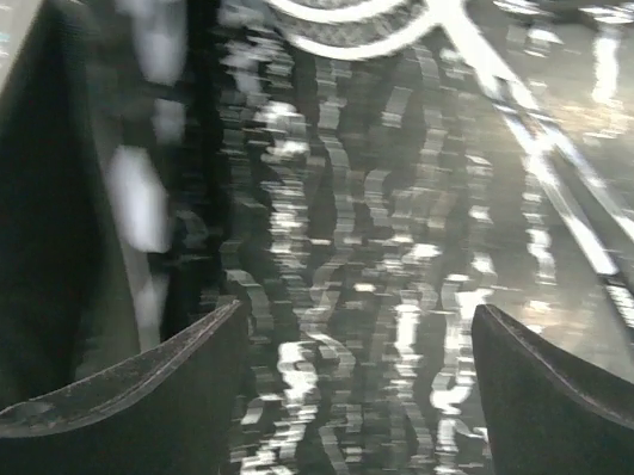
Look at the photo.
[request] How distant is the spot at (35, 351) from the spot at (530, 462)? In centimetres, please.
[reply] 38.2 cm or so.
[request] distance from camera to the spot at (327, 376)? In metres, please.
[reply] 0.414 m.
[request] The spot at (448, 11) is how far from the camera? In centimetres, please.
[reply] The spot at (448, 11) sits about 32.3 cm away.
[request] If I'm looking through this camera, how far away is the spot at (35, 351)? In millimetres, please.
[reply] Around 386 mm.
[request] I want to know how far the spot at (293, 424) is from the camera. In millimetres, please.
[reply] Roughly 439 mm.
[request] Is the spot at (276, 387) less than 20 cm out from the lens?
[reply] No
